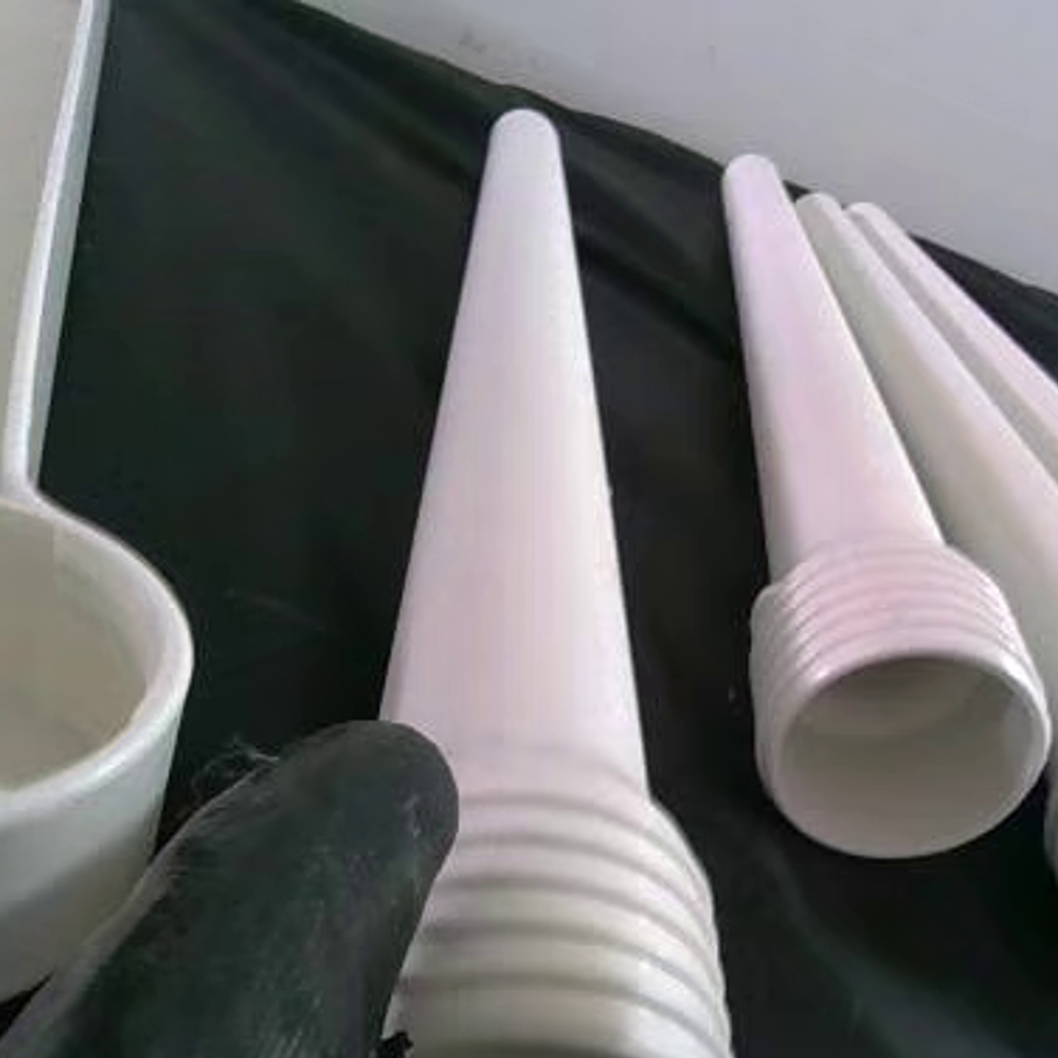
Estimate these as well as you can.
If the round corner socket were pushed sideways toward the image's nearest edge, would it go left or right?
Right
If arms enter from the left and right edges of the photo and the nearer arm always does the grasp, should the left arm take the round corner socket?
No
